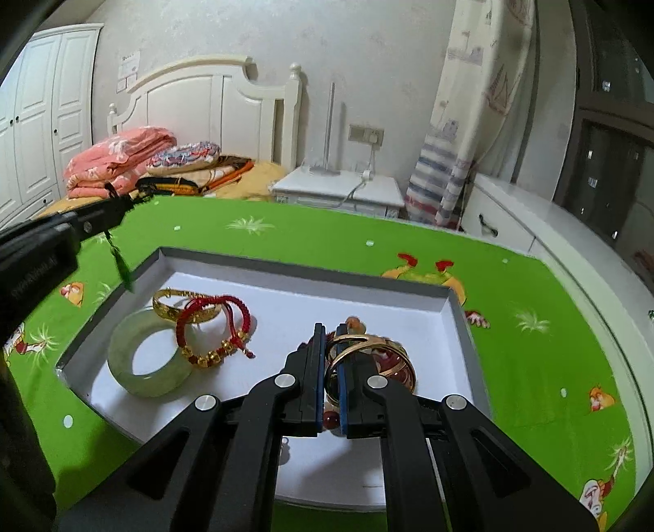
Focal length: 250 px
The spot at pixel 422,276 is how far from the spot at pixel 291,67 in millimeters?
1254
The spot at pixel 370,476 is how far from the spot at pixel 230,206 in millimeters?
404
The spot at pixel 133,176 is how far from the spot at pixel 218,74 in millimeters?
713
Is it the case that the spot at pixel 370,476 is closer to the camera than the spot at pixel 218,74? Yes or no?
Yes
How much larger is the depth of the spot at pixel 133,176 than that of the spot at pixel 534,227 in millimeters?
542
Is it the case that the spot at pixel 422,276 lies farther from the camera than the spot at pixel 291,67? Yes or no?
No
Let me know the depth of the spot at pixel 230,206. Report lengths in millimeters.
387
